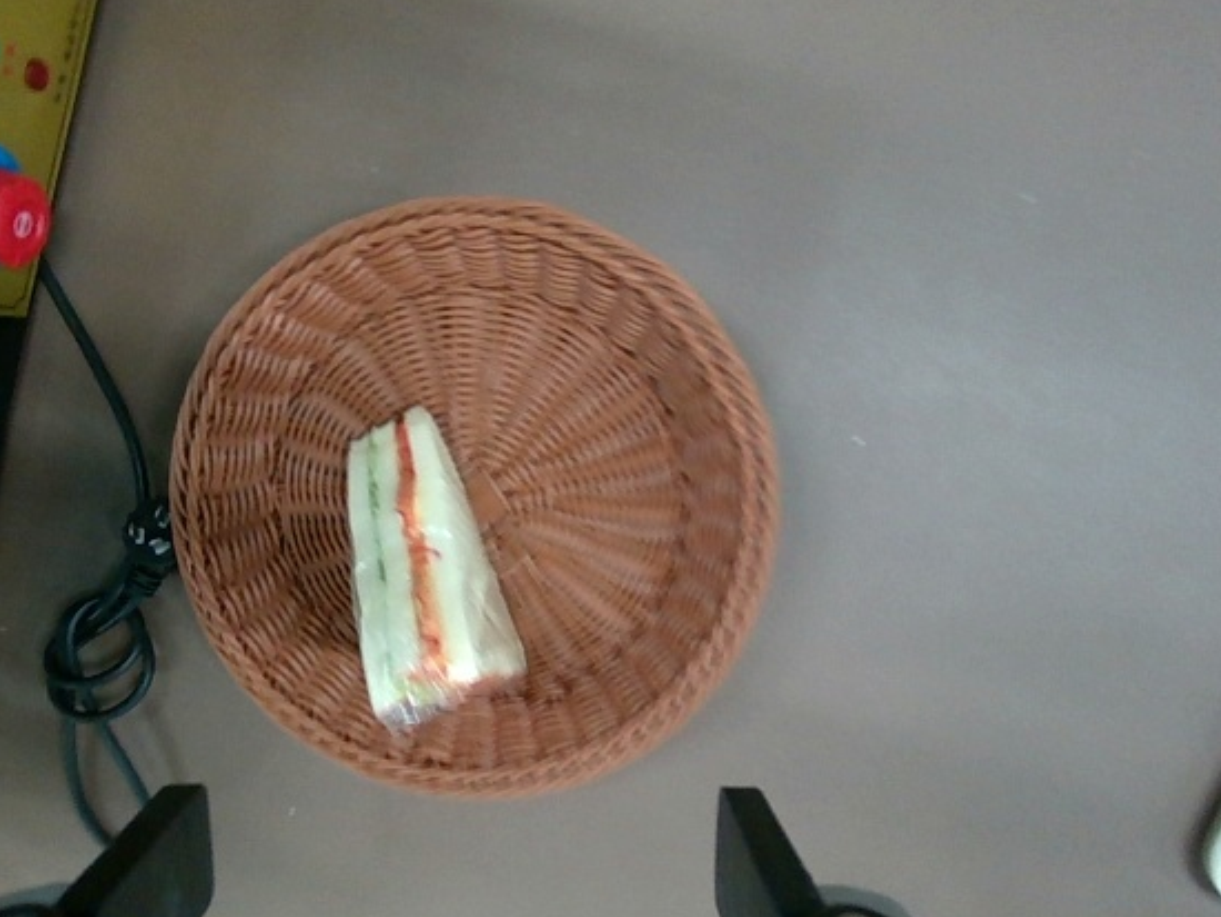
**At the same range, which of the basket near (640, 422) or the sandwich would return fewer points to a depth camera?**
the sandwich

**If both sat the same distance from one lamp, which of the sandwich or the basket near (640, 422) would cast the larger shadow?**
the basket

